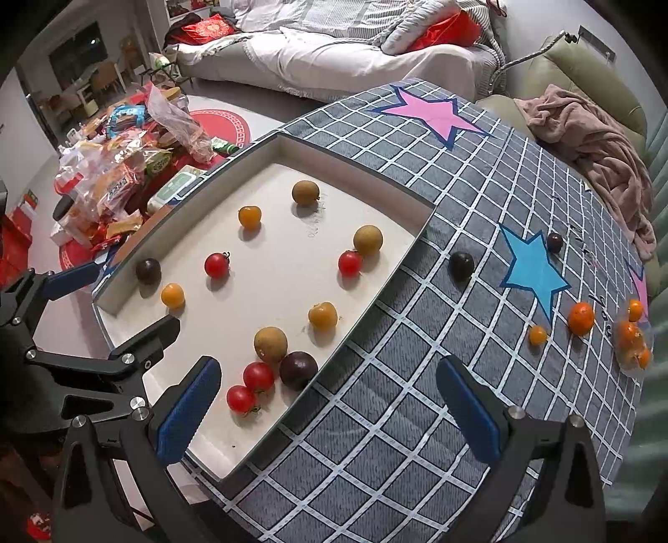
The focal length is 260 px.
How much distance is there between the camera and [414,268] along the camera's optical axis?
0.229 meters

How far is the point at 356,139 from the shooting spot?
0.315m

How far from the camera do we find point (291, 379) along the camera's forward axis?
0.548 feet

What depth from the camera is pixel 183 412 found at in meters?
0.070

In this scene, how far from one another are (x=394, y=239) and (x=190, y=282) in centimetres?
20.0

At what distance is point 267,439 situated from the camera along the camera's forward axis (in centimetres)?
16.8

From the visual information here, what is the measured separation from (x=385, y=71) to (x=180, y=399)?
1103 millimetres

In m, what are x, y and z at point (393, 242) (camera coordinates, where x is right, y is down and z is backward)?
(0.063, -0.041, -0.238)

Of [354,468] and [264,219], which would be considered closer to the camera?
[354,468]

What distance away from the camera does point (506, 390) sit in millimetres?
177

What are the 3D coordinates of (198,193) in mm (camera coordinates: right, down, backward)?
(-138, -99, -238)

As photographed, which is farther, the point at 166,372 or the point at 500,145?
the point at 500,145

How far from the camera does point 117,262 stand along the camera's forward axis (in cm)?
23.1

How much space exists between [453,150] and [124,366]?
1.417 feet

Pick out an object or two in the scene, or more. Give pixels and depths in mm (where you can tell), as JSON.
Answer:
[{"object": "white tray", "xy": [217, 455], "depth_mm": 157}, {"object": "grey checked tablecloth", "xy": [397, 418], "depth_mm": 175}, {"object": "pink blanket", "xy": [597, 155]}]

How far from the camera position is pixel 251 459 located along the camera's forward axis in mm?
160

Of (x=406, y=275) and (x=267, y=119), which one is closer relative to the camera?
(x=406, y=275)

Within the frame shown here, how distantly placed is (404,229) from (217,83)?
2.398m
